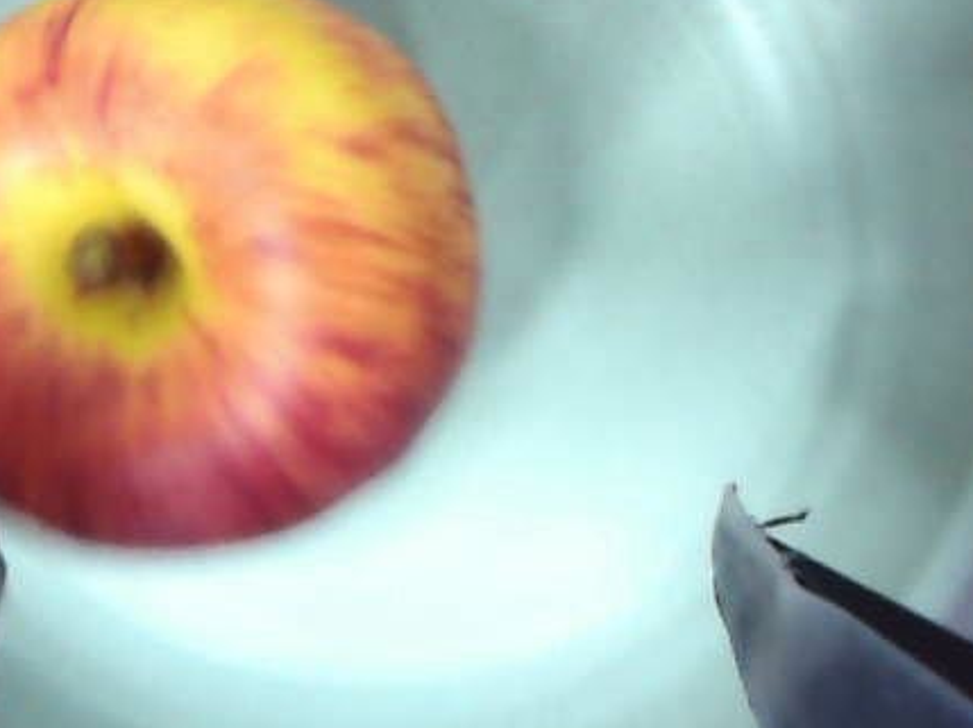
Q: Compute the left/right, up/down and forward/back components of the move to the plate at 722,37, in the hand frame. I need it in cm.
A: right: 5.2 centimeters / up: 6.0 centimeters / forward: 4.0 centimeters
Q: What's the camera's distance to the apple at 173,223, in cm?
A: about 9.9 centimeters
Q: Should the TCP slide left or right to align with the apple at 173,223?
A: left
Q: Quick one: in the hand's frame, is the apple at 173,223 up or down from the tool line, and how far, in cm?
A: up: 4.8 centimeters
